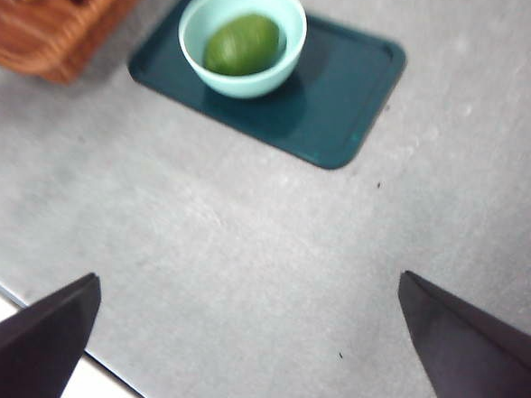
Prompt: lateral offset of the tray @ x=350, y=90 from the end effector's fingertips. [mm] Use a full sentence.
Response: Centering the tool tip on the tray calls for a sideways translation of 103 millimeters right.

Prompt: hand lined up w/ the avocado to within 20 millimeters?
Response: No

Prompt: The bowl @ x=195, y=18 right of the gripper?
Response: No

Prompt: how much further does the gripper need to advance to be level with the tray
[mm] Use a full sentence.
Response: Projected onto the approach axis, the distance from the fingertips to the tray comes to 316 millimeters.

Prompt: In the approach direction, what's the distance between the fingertips and the avocado? [mm] Use a full sentence.
Response: The approach depth from the fingertips to the avocado is about 300 millimeters.

